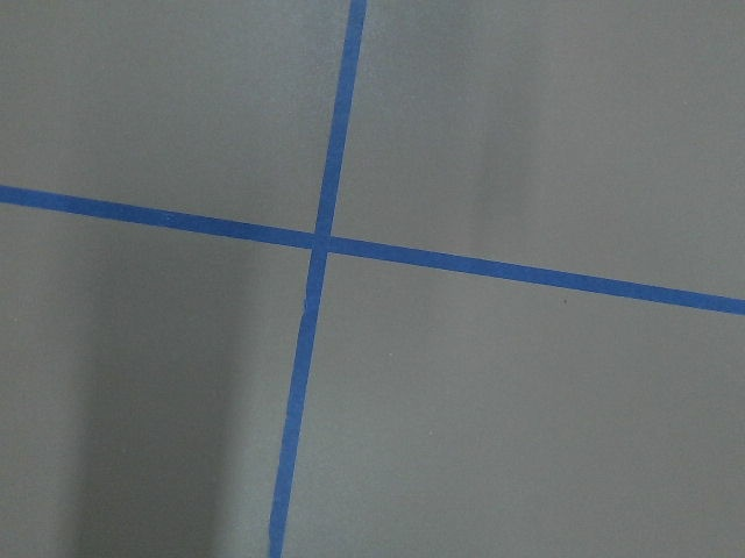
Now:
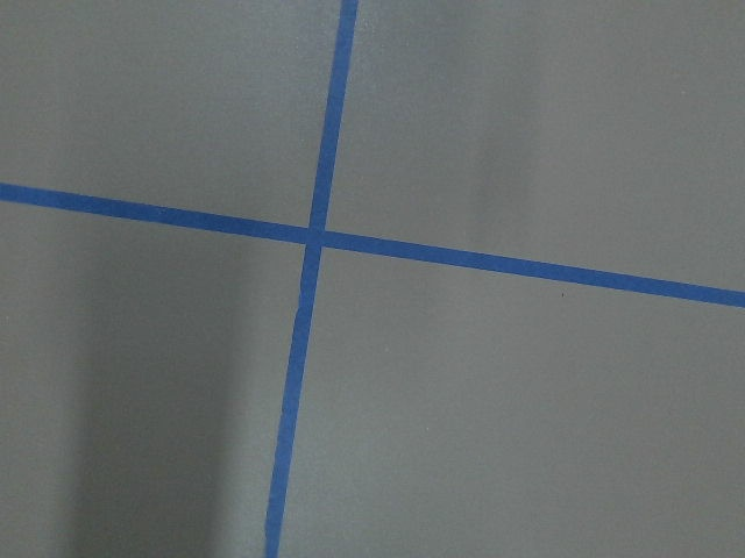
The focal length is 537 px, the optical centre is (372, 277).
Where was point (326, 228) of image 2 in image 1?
[332, 234]
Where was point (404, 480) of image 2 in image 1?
[407, 484]
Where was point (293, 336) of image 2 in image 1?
[298, 340]
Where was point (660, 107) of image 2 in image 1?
[662, 117]
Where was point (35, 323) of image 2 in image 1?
[42, 326]
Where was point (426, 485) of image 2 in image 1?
[429, 489]
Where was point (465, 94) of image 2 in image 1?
[469, 103]
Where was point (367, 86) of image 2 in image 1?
[373, 94]
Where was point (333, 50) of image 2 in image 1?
[340, 58]
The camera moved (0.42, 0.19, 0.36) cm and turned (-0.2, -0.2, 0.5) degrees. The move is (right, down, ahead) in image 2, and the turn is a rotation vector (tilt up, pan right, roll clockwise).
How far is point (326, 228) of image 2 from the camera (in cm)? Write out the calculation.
Match in image 1: (332, 234)
Lens distortion: small
Without the rotation = (332, 234) rotated by (0.2, 0.2, -0.5) degrees = (333, 232)
Parallax in x = 333 - 326 = 7 px, too small to triangulate
Depth ≈ 32.7 cm
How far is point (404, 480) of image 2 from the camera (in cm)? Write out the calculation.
Match in image 1: (407, 484)
Lens distortion: small
Without the rotation = (407, 484) rotated by (0.2, 0.2, -0.5) degrees = (411, 482)
Parallax in x = 411 - 404 = 7 px, too small to triangulate
Depth ≈ 33.2 cm
